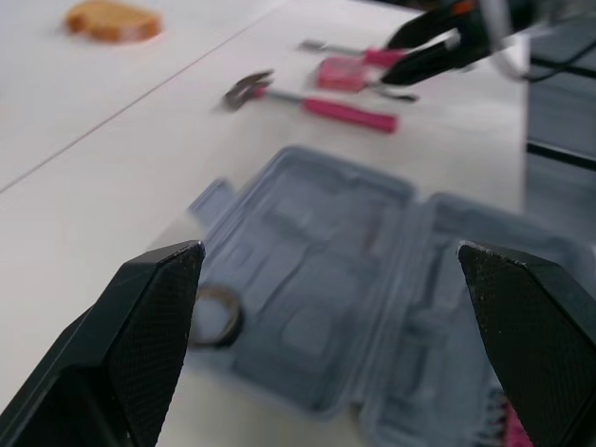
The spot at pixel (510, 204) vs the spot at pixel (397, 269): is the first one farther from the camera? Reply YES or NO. YES
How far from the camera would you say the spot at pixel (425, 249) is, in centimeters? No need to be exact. 26
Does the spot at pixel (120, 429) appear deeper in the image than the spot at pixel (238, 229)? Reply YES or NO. NO
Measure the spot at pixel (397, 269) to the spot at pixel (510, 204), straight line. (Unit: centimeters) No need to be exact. 14
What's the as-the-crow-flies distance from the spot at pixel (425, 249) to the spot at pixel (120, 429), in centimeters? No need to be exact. 23
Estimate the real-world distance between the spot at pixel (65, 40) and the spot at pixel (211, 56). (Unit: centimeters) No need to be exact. 19
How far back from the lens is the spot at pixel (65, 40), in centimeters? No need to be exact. 48
